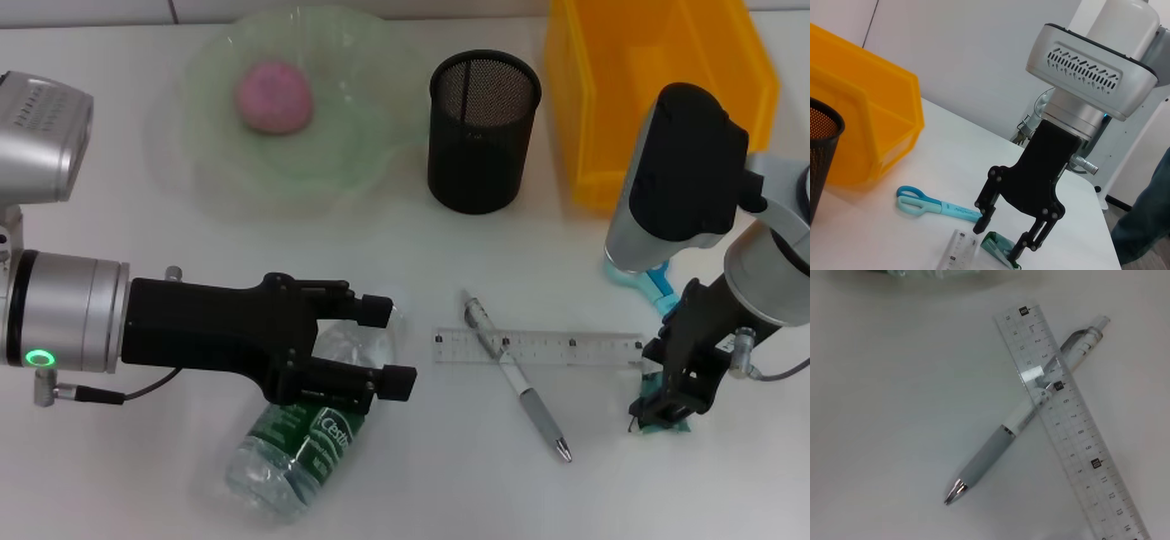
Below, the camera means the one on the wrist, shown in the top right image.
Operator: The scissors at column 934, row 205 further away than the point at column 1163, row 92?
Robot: No
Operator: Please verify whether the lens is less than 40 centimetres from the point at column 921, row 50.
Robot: No
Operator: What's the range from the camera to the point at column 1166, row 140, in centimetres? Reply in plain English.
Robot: Measured from the camera, the point at column 1166, row 140 is 263.6 centimetres away.
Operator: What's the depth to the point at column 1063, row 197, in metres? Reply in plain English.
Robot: The distance from the camera to the point at column 1063, row 197 is 0.621 metres.
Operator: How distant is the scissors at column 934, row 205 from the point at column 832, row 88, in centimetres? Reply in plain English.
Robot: The Euclidean distance from the point at column 832, row 88 to the scissors at column 934, row 205 measures 17.3 centimetres.
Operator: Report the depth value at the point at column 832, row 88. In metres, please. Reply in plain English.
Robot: Looking through the camera, the point at column 832, row 88 is about 0.325 metres away.
